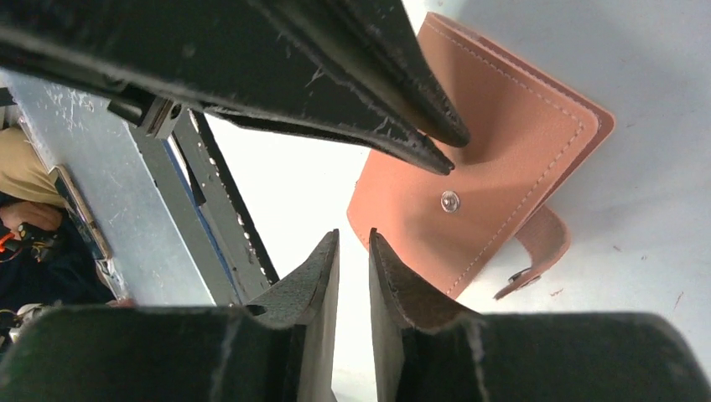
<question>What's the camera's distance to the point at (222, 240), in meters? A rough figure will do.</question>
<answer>Approximately 0.33 meters</answer>
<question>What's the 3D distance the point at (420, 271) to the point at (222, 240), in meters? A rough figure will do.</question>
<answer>Approximately 0.22 meters</answer>
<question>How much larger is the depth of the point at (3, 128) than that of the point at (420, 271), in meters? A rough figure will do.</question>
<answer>Approximately 0.50 meters</answer>
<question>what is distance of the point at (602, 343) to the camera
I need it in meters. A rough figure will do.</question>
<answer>Approximately 0.03 meters</answer>
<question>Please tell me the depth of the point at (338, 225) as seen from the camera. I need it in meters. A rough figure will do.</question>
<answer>Approximately 0.23 meters</answer>
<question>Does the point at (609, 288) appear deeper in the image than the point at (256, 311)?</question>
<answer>Yep</answer>
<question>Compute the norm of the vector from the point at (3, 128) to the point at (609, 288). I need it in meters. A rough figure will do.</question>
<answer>Approximately 0.94 meters</answer>
